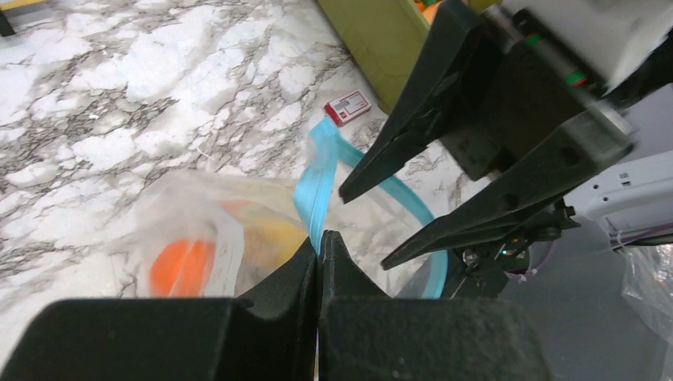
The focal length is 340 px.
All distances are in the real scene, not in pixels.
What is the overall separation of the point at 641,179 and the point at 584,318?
0.34m

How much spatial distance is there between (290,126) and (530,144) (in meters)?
0.36

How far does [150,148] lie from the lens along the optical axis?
0.39 metres

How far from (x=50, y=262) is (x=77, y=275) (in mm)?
26

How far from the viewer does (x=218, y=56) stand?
1.526 feet

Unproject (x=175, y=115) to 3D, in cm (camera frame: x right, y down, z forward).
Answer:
(-19.9, -9.6, 41.5)

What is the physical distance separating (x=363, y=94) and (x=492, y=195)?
0.41 metres

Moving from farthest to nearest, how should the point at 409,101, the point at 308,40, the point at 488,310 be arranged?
1. the point at 308,40
2. the point at 409,101
3. the point at 488,310

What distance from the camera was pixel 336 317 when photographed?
0.108 ft

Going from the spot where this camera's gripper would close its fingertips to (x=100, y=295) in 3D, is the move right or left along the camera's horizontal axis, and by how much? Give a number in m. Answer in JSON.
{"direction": "left", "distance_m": 0.224}

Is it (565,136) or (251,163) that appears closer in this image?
(565,136)

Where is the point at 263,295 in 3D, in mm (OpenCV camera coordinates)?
(-17, 23, 78)

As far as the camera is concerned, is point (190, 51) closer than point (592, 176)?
No

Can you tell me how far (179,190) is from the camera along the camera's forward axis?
39.1 cm

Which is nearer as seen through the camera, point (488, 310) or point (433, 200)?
point (488, 310)

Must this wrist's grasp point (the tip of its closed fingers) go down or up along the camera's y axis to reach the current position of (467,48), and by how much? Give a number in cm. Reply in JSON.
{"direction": "up", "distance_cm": 8.4}

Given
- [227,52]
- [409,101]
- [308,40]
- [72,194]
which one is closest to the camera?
[409,101]

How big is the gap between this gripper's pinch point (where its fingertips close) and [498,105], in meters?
0.10

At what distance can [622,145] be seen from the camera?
0.12m

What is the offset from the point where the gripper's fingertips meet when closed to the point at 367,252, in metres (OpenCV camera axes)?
(0.045, 0.059, 0.321)

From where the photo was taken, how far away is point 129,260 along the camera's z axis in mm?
349

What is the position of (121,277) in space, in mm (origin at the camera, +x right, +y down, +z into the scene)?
(-219, 83, 341)

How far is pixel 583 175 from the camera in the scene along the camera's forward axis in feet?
0.41

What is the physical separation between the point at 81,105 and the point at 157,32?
13.8cm

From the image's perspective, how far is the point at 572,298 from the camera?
2.020 ft

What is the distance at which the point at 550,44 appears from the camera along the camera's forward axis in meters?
0.14

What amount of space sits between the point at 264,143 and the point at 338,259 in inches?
14.66
